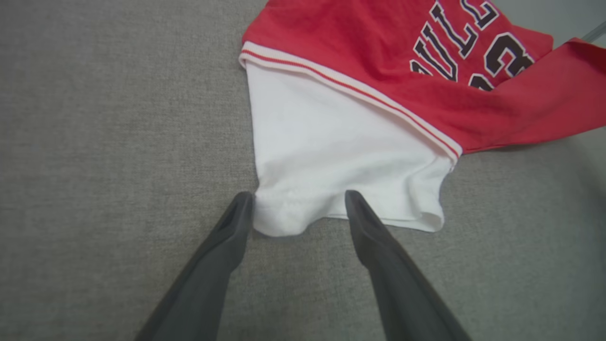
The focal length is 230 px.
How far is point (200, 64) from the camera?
0.447 feet

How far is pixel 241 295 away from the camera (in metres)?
0.099

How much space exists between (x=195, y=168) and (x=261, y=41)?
0.095m

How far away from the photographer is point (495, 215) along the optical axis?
0.550ft

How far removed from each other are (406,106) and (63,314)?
0.664 feet

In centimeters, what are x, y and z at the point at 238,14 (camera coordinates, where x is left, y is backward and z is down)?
(4.8, -16.8, -12.2)

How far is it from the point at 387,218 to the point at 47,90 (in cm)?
18.4

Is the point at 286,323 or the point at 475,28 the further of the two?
the point at 475,28

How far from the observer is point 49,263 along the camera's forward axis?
0.081 metres

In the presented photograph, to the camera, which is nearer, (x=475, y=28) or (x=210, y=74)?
(x=210, y=74)

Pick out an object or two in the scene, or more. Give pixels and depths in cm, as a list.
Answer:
- white fabric sleeve [331, 142]: 13.9 cm

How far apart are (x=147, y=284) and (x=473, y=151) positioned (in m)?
0.225

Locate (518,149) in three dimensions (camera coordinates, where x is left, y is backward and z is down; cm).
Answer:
(-20.2, -21.1, -2.9)

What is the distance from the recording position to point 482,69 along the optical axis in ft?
0.727

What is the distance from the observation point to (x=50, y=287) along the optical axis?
7.9 cm

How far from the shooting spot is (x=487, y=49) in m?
0.217

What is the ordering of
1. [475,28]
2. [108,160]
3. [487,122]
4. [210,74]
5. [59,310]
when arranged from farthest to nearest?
[475,28] → [487,122] → [210,74] → [108,160] → [59,310]

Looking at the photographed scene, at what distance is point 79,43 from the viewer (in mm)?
119
